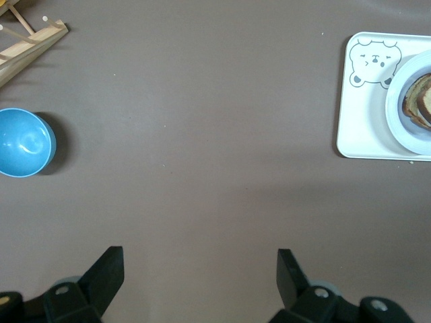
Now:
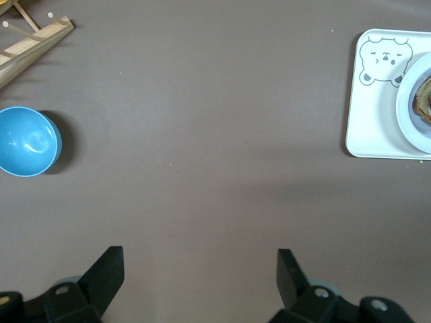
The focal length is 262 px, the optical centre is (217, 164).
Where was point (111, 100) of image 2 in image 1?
[105, 102]
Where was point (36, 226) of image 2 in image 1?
[30, 227]
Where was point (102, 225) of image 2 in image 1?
[95, 225]
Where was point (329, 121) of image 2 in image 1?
[320, 122]
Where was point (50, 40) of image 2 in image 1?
[45, 43]
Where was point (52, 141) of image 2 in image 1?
[47, 142]
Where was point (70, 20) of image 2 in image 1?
[64, 23]
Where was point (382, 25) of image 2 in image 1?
[371, 28]
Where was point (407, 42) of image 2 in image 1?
[395, 45]
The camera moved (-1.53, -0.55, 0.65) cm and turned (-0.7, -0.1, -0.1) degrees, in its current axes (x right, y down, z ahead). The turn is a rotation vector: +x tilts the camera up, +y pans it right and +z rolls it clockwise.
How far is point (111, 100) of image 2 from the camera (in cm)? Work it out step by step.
Same point in image 1: (105, 102)
Lens distortion: small
With the camera's turn undone = (105, 102) rotated by (0.7, 0.1, 0.1) degrees = (105, 98)
Parallax in x = 105 - 111 = -6 px, too small to triangulate
Depth ≈ 54.3 cm
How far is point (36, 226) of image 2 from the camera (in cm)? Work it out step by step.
Same point in image 1: (30, 227)
Lens distortion: small
With the camera's turn undone = (30, 227) rotated by (0.7, 0.1, 0.1) degrees = (31, 223)
Parallax in x = 31 - 36 = -5 px, too small to triangulate
Depth ≈ 57.2 cm
